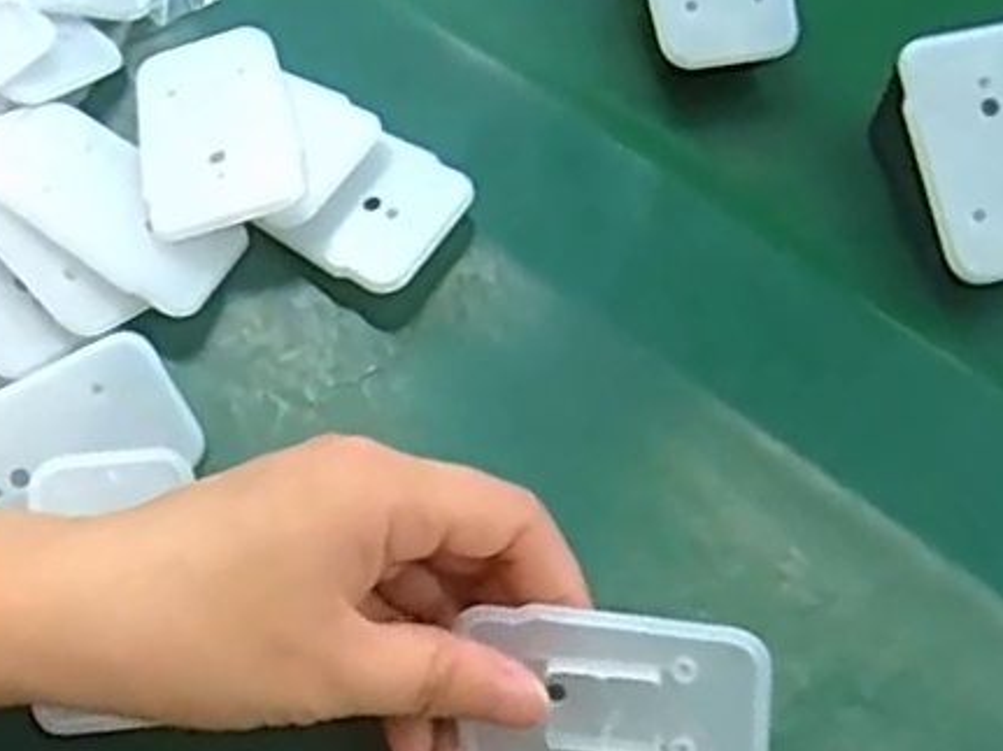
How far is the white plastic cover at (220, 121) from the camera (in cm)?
36.8
